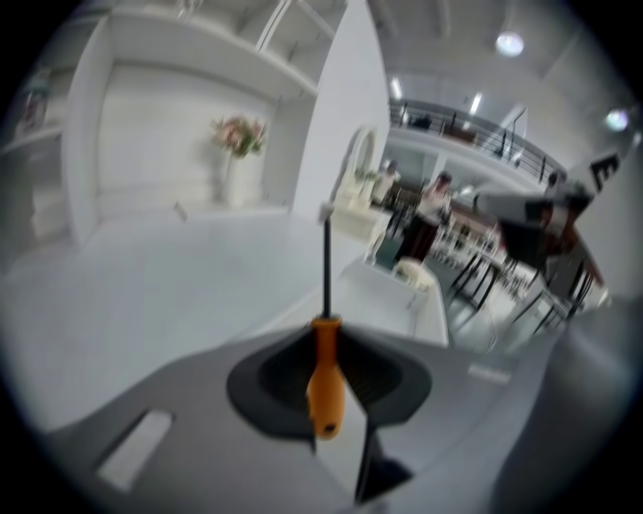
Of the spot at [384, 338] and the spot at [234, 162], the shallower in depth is the spot at [384, 338].
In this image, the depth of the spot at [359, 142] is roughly 110.8 centimeters.
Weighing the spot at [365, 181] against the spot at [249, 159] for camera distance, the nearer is the spot at [249, 159].
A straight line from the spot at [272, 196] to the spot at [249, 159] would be 20.2 centimeters long.
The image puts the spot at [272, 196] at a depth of 66.7 centimeters.
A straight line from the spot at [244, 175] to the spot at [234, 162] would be 5.8 centimeters long.
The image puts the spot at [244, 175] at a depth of 45.8 centimeters.
